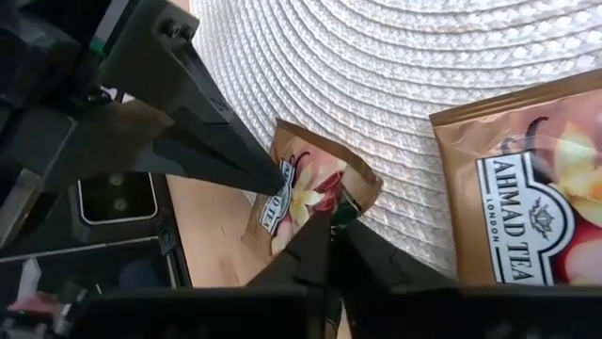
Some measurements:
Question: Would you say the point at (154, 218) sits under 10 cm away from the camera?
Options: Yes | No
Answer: No

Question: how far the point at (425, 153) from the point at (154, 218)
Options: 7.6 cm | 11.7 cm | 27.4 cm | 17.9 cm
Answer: 17.9 cm

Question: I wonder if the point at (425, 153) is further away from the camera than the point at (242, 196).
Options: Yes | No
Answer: No

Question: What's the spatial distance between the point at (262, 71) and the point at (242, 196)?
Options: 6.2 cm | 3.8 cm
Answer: 6.2 cm

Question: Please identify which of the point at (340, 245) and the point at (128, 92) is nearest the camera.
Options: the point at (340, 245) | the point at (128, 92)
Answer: the point at (340, 245)

